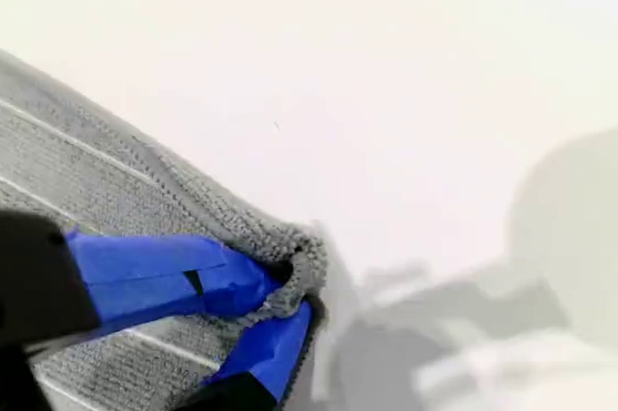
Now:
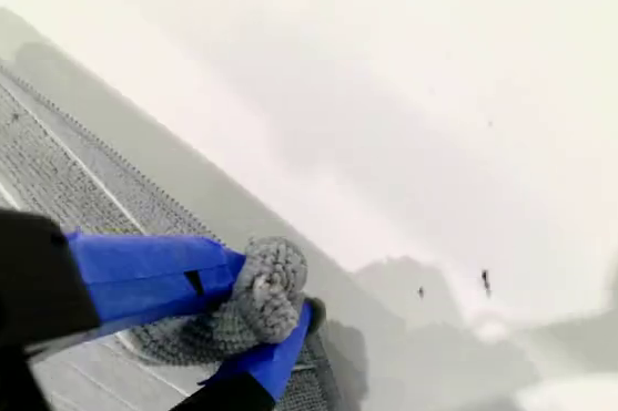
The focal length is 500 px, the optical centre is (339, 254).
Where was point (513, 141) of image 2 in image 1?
out of view
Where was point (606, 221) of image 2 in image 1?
out of view
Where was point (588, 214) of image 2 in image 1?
out of view
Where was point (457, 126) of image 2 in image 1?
out of view
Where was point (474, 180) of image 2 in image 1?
out of view
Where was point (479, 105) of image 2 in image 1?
out of view
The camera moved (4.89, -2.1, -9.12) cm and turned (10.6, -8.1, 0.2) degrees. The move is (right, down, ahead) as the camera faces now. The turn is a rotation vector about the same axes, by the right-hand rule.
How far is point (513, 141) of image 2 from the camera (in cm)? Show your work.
In image 1: out of view, so can't triangulate
Estimated depth ≈ 14.5 cm
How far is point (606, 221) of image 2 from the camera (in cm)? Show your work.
In image 1: out of view, so can't triangulate
Estimated depth ≈ 13.9 cm
